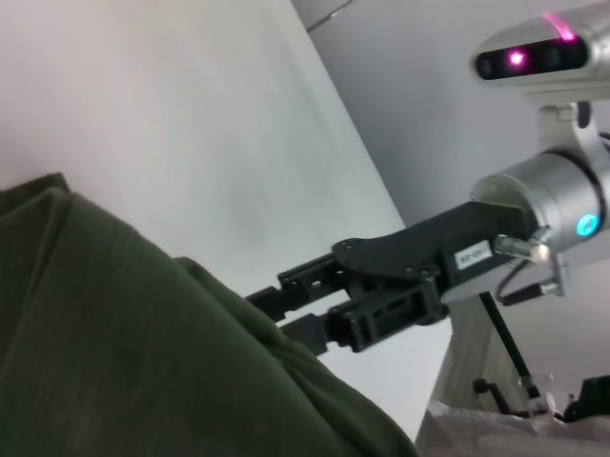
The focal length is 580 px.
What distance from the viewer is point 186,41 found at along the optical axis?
45.8cm

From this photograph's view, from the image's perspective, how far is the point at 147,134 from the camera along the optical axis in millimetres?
390

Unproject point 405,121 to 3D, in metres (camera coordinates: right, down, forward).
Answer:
(0.121, -0.126, 0.659)

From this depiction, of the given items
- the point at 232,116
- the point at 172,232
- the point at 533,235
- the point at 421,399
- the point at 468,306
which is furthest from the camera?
the point at 468,306

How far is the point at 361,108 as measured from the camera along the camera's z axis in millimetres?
671

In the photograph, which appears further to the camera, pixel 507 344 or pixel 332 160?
pixel 507 344

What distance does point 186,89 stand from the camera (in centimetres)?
43.9

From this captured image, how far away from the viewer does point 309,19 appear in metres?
0.646

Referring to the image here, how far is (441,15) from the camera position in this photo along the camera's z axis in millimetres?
593

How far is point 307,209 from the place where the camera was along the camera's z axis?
0.518 metres

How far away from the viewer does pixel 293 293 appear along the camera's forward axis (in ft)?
1.005

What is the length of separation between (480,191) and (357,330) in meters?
0.123

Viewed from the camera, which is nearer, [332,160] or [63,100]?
[63,100]

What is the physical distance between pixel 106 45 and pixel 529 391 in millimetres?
3254

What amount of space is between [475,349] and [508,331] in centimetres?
40.4

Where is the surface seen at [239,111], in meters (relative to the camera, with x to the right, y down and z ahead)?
(-0.049, -0.101, 0.484)

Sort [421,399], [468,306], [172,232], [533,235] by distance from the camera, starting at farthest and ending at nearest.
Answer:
1. [468,306]
2. [421,399]
3. [172,232]
4. [533,235]

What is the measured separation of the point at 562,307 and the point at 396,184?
100.32 inches

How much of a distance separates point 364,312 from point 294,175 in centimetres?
27.9

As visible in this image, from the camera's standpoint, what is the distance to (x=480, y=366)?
9.067 ft

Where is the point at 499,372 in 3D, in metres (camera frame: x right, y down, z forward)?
(1.005, 0.704, 2.928)

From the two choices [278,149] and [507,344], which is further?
[507,344]

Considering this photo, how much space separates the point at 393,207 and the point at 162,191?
34.5 cm
